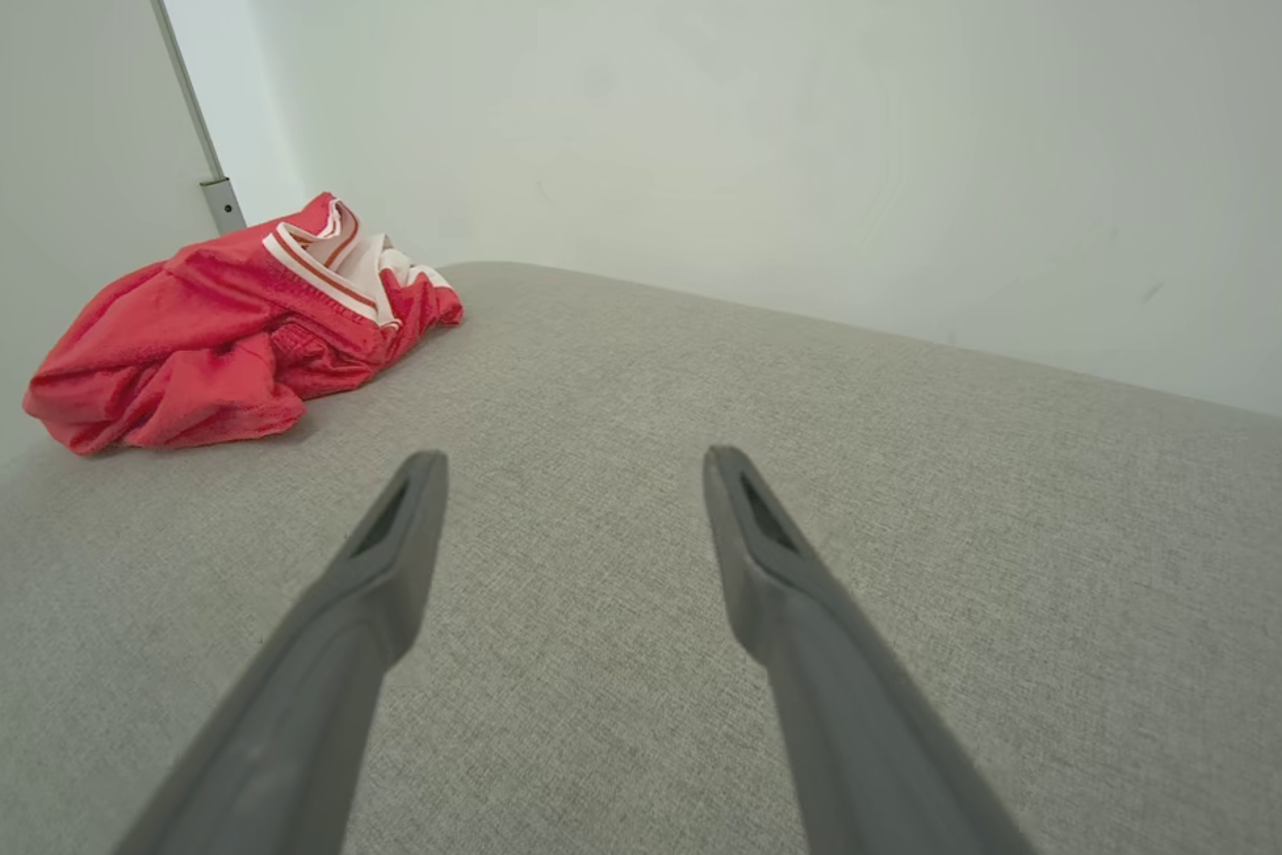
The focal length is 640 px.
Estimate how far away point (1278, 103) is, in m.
0.369
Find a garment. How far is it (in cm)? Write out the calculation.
Position in the image: (218, 336)
Edge pixels: (45, 428), (408, 259)
Span in pixels = √((408 − 45)² + (428 − 259)²) = 400 px
Real span ≈ 23.8 cm
Distance = focal length × real span / span in pixels = 640 × 23.8 / 400 = 38.1 cm
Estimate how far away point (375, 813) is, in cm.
18.3
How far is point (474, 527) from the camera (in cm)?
26.8
